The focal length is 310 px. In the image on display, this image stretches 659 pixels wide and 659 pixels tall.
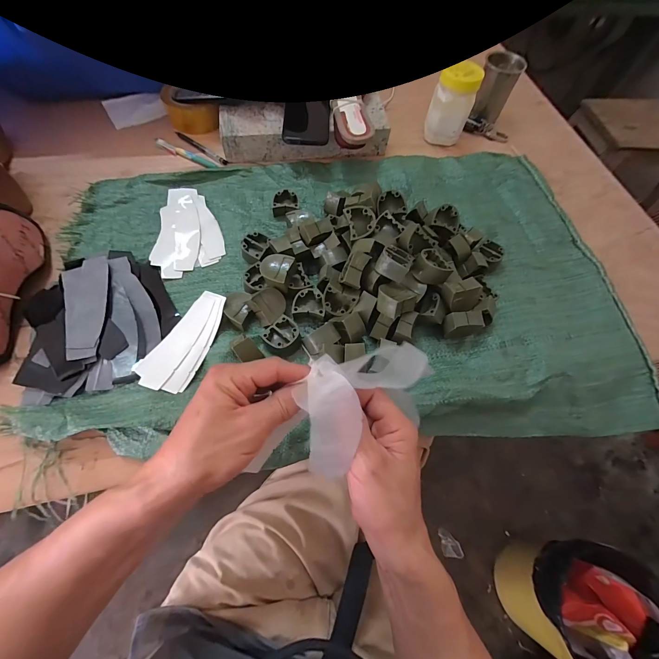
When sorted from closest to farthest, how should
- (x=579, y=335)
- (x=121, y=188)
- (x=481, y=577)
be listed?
1. (x=579, y=335)
2. (x=121, y=188)
3. (x=481, y=577)

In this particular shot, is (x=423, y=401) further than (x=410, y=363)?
Yes

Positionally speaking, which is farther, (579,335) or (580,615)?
(580,615)

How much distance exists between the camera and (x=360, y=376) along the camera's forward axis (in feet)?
0.916

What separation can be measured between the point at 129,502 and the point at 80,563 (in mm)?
53

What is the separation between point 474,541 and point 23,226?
1272 mm

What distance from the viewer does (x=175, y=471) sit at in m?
0.204

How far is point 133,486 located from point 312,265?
34.4 cm

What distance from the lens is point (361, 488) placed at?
23.1cm

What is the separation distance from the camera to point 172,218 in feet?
1.576

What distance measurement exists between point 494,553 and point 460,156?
109.4 cm

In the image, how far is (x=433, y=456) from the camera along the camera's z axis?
103.7cm

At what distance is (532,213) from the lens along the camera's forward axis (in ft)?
1.761

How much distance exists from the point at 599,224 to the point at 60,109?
1.013m

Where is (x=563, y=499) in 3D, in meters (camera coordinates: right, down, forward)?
(0.771, 0.560, 1.013)

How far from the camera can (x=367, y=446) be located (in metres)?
0.235

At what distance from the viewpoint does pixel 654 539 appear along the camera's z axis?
96.0 cm

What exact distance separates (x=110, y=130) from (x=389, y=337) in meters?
0.654

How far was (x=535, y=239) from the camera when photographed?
1.651 ft

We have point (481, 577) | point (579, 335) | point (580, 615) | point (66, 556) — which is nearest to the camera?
point (66, 556)

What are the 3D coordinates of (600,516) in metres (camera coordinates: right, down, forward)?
(0.882, 0.607, 1.000)

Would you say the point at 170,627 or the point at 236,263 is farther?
the point at 236,263

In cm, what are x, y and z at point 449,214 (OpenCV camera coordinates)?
(18.3, -17.5, 46.9)
